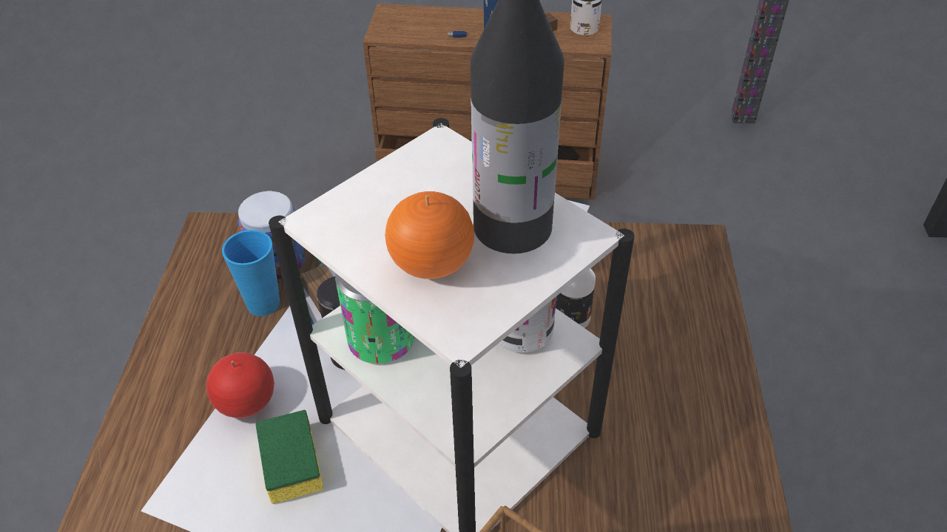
depth to the sponge at (x=288, y=457) = 100 centimeters
depth to the cup at (x=255, y=273) = 113 centimeters
depth to the point at (x=625, y=452) = 104 centimeters
depth to the point at (x=739, y=74) = 276 centimeters
depth to the point at (x=554, y=433) = 105 centimeters
depth to the point at (x=307, y=481) = 99 centimeters
est. distance the cup at (x=255, y=273) to the sponge at (x=288, y=457) = 26 centimeters
